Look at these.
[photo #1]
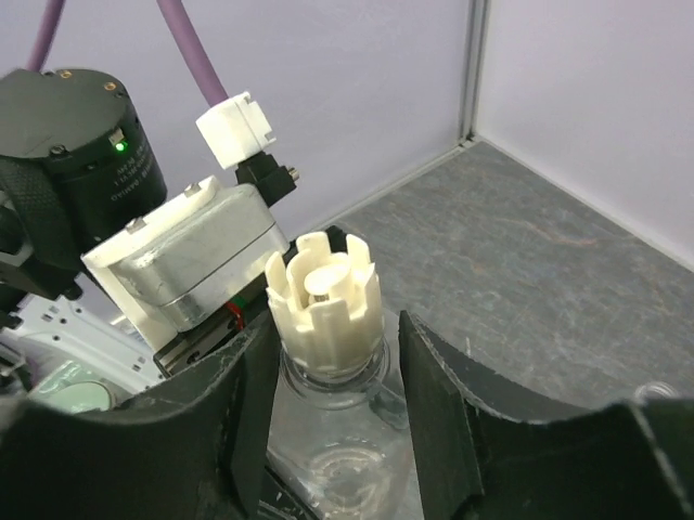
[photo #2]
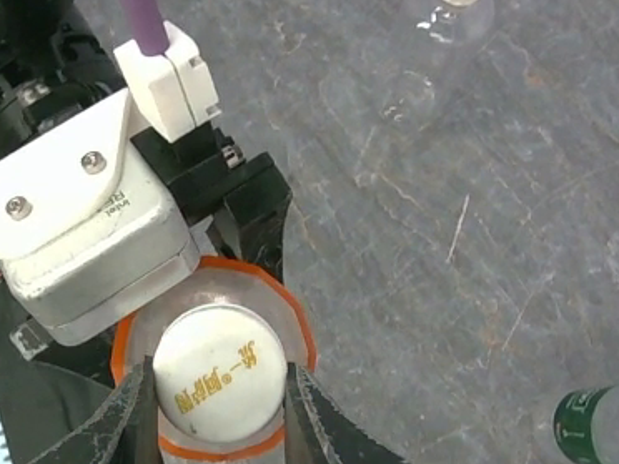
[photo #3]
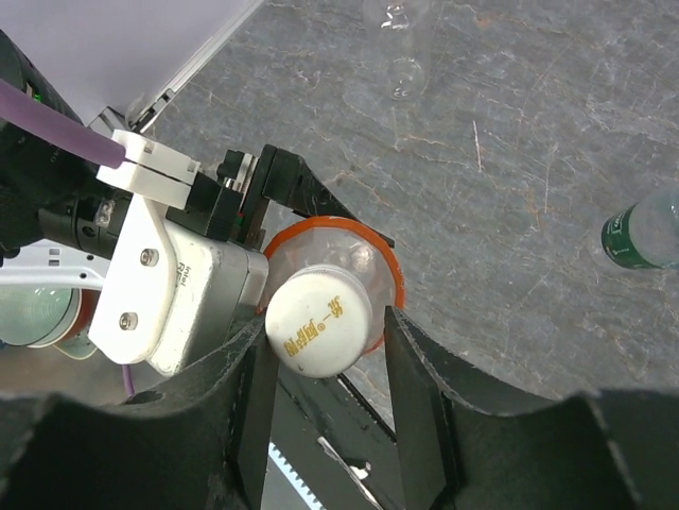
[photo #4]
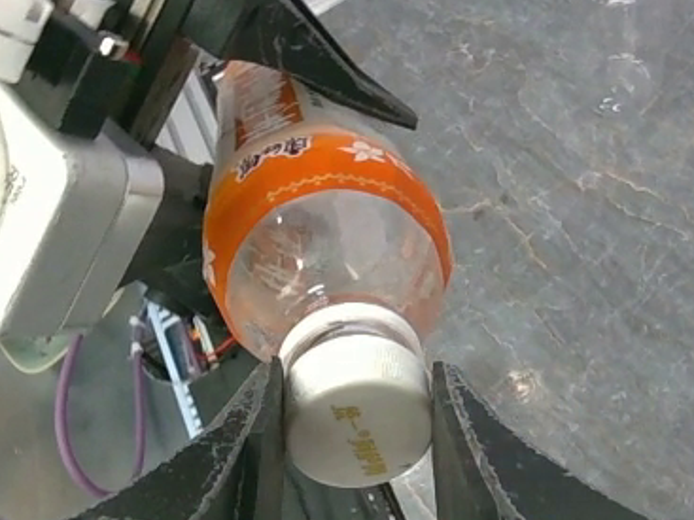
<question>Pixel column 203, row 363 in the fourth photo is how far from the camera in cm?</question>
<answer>63.5 centimeters.</answer>
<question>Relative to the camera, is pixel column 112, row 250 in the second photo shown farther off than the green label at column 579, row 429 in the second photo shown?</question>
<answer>No.</answer>
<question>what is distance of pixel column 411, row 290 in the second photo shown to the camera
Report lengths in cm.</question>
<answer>58.7 centimeters.</answer>
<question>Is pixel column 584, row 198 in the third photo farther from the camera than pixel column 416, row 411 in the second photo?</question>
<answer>No.</answer>
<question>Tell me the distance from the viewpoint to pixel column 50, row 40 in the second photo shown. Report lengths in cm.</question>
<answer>21.8 centimeters.</answer>
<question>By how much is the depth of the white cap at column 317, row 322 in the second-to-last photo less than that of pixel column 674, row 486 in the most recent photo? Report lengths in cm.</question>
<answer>37.3 centimeters.</answer>
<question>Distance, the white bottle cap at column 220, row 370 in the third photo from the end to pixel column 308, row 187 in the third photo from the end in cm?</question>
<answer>47.7 centimeters.</answer>
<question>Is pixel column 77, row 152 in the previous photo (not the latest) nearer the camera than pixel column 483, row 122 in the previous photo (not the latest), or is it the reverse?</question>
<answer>Pixel column 77, row 152 in the previous photo (not the latest).</answer>
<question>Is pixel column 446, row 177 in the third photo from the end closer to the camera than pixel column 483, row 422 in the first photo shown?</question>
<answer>No.</answer>
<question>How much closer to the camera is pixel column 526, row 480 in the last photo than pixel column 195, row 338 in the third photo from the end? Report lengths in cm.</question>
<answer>5.2 centimeters.</answer>
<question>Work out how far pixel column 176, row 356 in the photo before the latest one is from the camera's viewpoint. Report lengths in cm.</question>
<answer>11.9 centimeters.</answer>
